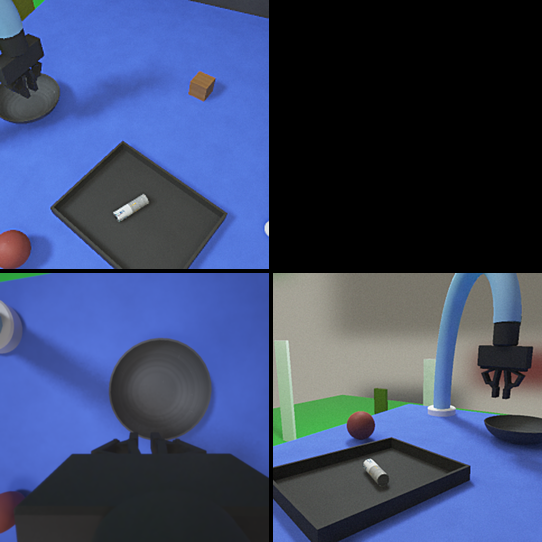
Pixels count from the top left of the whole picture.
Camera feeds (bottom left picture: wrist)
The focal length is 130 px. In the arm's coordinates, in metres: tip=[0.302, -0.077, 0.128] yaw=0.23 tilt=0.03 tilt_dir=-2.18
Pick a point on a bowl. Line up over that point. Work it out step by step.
Bowl: pixel (160, 388)
Going straight down, the gripper lands at: (142, 423)
Error right in the image ≈ 0.034 m
Error up in the image ≈ 0.063 m
Image right, in the arm's axes = (cos(yaw), sin(yaw)) = (cos(0.23), sin(0.23)) = (0.974, 0.228)
Image up, in the arm's axes = (-sin(yaw), cos(yaw)) = (-0.228, 0.974)
Move = error right * image right + error up * image up = 0.034 * (0.974, 0.228) + 0.063 * (-0.228, 0.974) = (0.019, 0.069) m
New position = tip + move = (0.302, -0.077) + (0.019, 0.069) = (0.321, -0.008) m
Length of the move = sqrt(0.019^2 + 0.069^2) = 0.072 m
Already lined up (within 0.02 m)? 0.072 >= 0.02, so no
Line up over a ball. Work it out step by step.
Ball: pixel (8, 508)
Going straight down, the gripper lands at: (142, 423)
Error right in the image ≈ -0.242 m
Error up in the image ≈ -0.151 m
Image right, in the arm's axes = (cos(yaw), sin(yaw)) = (cos(0.23), sin(0.23)) = (0.974, 0.228)
Image up, in the arm's axes = (-sin(yaw), cos(yaw)) = (-0.228, 0.974)
Move = error right * image right + error up * image up = -0.242 * (0.974, 0.228) + (-0.151) * (-0.228, 0.974) = (-0.201, -0.202) m
New position = tip + move = (0.302, -0.077) + (-0.201, -0.202) = (0.101, -0.279) m
Length of the move = sqrt((-0.201)^2 + (-0.202)^2) = 0.285 m
Already lined up (within 0.02 m)? 0.285 >= 0.02, so no
